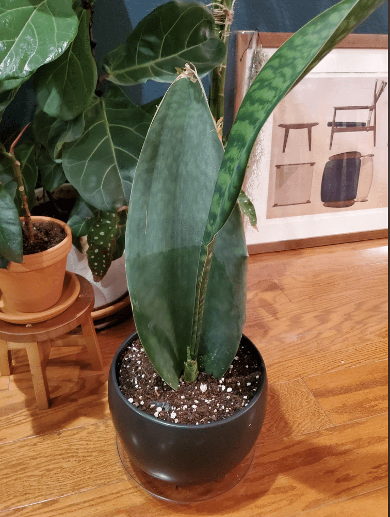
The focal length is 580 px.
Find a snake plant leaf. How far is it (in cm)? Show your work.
Location: (169, 222)
Endpoints: (162, 376), (185, 77)
Size in the image = √((185 − 162)² + (376 − 77)²) = 300 px
Physical size ≈ 38.9 cm
Distance from the camera = focal length × physical size / size in the image = 580 × 38.9 / 300 = 75.2 cm
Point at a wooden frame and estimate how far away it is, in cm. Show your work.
Location: (239, 96)
Endpoints: (290, 34), (315, 245)
Size in the image = √((315 − 290)² + (245 − 34)²) = 212 px
Physical size ≈ 46.2 cm
Distance from the camera = focal length × physical size / size in the image = 580 × 46.2 / 212 = 126.4 cm
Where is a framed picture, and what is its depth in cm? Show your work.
Location: (320, 147)
Endpoints: (308, 246), (346, 37)
Size in the image = √((346 − 308)² + (246 − 37)²) = 212 px
Physical size ≈ 48.7 cm
Distance from the camera = focal length × physical size / size in the image = 580 × 48.7 / 212 = 133.2 cm
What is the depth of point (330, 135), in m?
1.32
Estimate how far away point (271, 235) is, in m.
1.38
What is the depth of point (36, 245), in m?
0.96
